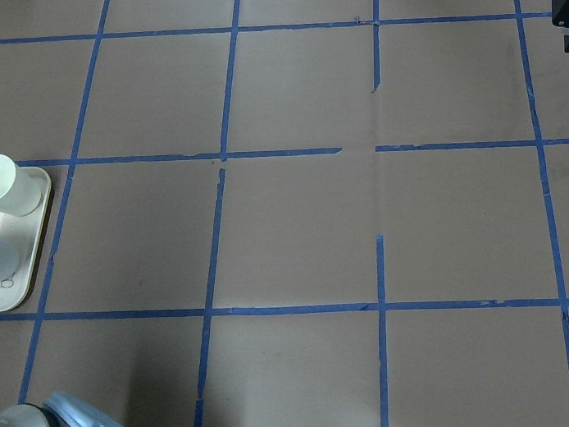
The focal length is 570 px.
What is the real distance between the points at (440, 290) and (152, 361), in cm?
40.1
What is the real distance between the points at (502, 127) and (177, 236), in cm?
51.8
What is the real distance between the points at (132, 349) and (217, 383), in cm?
12.9
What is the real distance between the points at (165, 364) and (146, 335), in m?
0.05
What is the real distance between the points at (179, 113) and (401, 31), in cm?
39.2
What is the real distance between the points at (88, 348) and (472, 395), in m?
0.52
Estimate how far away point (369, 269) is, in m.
0.81
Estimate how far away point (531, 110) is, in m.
0.90
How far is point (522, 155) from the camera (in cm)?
86.7
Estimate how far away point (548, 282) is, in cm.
78.7
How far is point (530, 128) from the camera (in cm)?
88.4
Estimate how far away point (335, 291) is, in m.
0.80
